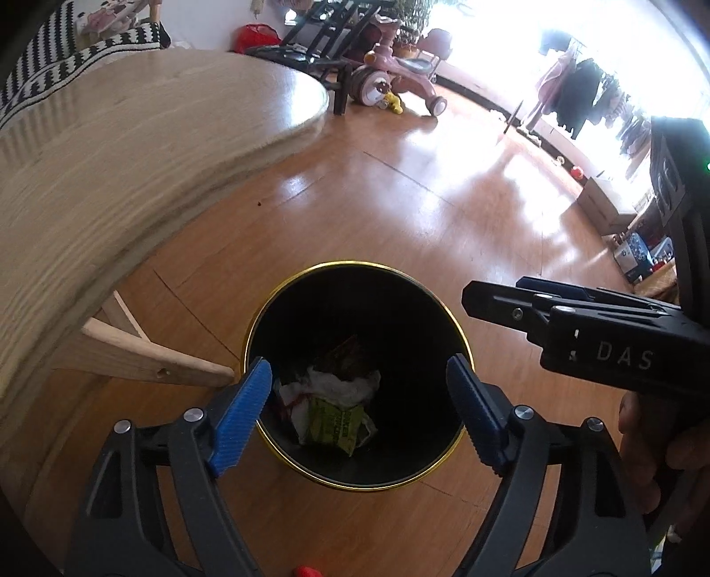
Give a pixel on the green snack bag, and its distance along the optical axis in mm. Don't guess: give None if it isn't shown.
(333,420), 382 mm

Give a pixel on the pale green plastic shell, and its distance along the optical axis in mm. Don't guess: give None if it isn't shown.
None

